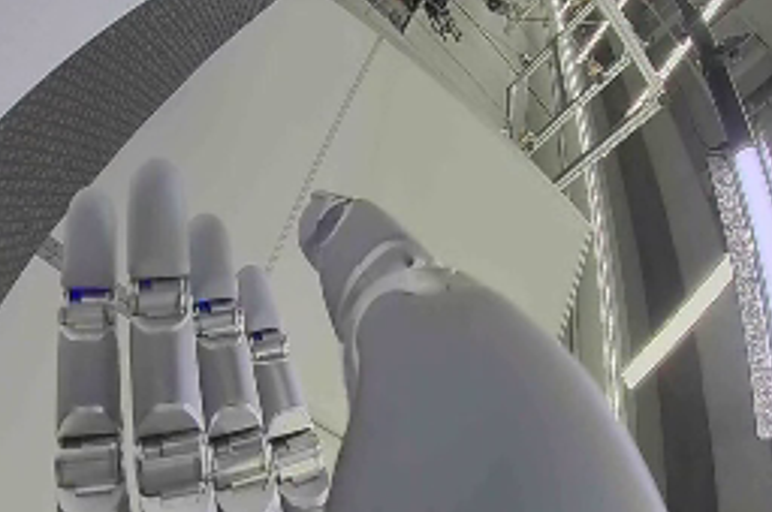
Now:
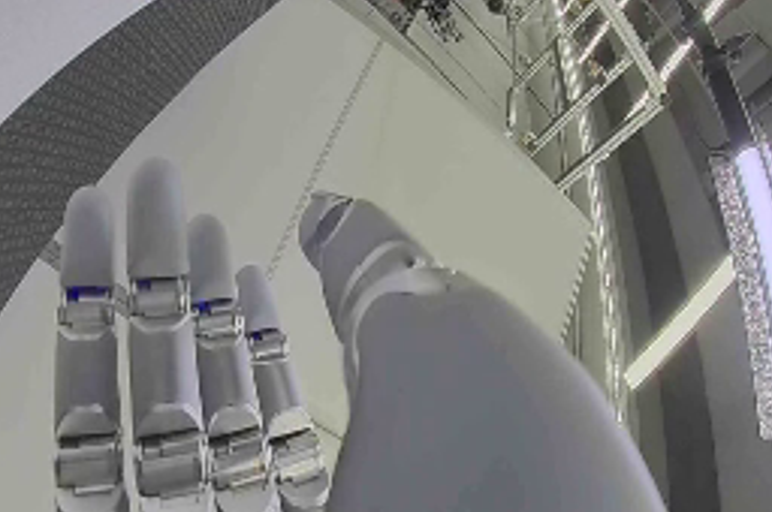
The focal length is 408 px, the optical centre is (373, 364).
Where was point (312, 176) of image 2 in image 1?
[309, 175]
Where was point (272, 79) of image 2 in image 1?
[271, 77]
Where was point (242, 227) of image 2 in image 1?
[241, 225]
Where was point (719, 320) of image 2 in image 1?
[716, 319]
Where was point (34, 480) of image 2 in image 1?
[34, 479]
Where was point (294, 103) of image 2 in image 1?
[292, 101]
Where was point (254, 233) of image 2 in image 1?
[252, 231]
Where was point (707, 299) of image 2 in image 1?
[705, 298]
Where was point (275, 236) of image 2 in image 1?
[273, 235]
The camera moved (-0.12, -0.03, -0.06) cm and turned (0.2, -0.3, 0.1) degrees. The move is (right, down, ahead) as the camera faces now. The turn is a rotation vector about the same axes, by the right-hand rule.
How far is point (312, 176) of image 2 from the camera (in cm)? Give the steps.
Same point in image 1: (309, 175)
Lens distortion: too large to triangulate
Depth by eye ≈ 124.1 cm
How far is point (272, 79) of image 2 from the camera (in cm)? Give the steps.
Same point in image 1: (271, 77)
Lens distortion: too large to triangulate
Depth by eye ≈ 114.1 cm
